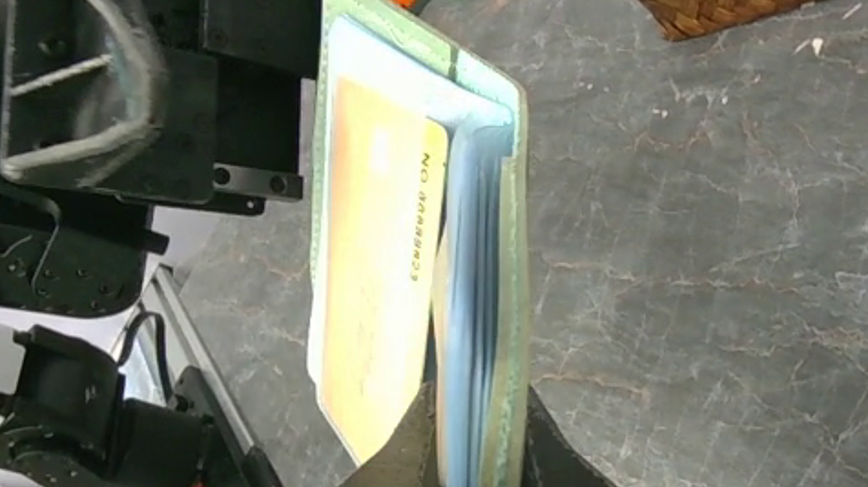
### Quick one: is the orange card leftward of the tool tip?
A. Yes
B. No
A

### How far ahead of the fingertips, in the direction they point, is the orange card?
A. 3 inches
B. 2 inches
B

